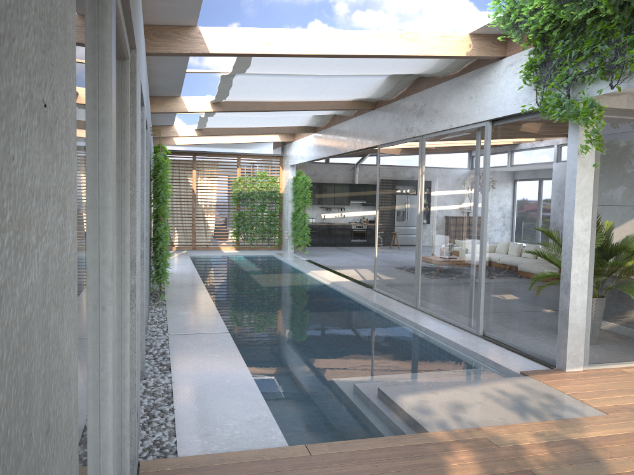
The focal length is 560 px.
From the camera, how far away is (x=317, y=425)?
4405mm

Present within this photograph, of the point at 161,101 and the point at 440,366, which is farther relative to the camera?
the point at 161,101

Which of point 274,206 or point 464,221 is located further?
point 274,206

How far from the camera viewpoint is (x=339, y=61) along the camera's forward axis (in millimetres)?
7030

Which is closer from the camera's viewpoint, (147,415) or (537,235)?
(147,415)

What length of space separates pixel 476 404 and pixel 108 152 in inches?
153

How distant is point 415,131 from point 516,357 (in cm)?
413

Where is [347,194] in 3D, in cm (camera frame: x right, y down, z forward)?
(112, -159, 2058)

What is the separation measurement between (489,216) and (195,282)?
6149 millimetres

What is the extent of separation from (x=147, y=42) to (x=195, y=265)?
9403 mm

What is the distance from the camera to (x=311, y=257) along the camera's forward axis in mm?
16473

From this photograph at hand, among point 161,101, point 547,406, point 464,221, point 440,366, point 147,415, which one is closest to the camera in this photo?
point 147,415

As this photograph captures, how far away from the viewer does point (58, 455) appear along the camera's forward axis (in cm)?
67

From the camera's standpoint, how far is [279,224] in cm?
1861

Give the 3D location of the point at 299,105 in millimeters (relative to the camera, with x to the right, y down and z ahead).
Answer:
(-321, -2431, 10338)

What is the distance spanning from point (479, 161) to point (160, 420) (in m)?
5.03

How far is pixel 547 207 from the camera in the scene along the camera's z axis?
6.10m

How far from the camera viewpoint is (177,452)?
3.72m

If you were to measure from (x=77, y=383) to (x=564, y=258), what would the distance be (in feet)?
18.6

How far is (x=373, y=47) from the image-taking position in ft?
20.5

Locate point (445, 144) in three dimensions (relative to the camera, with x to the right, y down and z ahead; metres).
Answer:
(1.84, -1.34, 8.12)

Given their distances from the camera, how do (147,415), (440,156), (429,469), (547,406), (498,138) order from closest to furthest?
1. (429,469)
2. (147,415)
3. (547,406)
4. (498,138)
5. (440,156)

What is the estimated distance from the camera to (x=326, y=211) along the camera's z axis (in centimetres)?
2076
